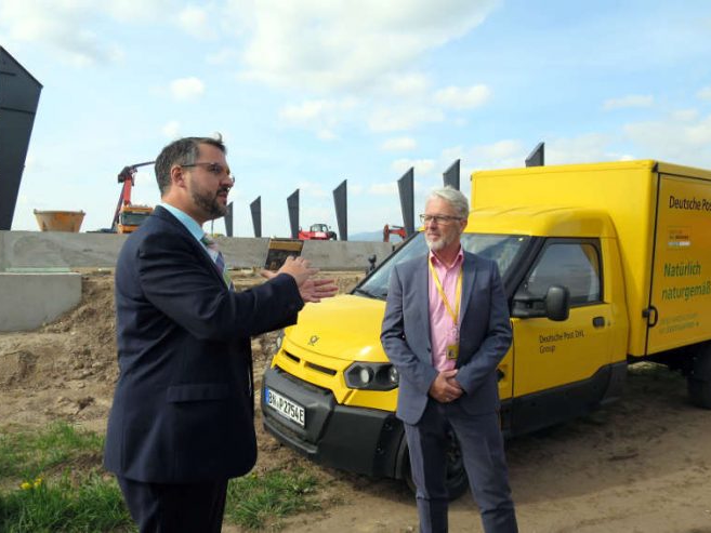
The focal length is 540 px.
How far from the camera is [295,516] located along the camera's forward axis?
140 inches

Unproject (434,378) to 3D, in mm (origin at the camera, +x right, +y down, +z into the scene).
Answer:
(386, 550, 2634)

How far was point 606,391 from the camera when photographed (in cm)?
459

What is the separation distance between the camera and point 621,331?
4.66 metres

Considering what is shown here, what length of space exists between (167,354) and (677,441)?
5.21 m

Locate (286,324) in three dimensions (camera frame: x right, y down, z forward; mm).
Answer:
(-248, 209, 1921)

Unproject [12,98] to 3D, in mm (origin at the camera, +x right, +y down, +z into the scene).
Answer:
(-8185, -4001, 12786)

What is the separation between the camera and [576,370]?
4251 mm

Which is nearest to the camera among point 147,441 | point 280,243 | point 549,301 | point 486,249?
point 147,441

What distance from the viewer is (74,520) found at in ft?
10.7

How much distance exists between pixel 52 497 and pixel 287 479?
152 centimetres

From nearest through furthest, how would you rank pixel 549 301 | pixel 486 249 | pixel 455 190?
1. pixel 455 190
2. pixel 549 301
3. pixel 486 249

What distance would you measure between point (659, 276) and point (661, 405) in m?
2.19

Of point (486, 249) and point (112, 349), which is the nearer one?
point (486, 249)

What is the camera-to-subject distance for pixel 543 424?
161 inches

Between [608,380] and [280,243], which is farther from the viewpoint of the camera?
[280,243]

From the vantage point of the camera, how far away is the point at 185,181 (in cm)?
191

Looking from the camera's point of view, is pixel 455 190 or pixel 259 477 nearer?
pixel 455 190

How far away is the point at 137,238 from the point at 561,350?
3.33 m

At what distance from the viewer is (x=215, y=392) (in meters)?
1.77

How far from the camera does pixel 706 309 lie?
5734 mm

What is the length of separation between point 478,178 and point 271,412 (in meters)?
3.46

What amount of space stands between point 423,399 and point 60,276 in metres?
7.97
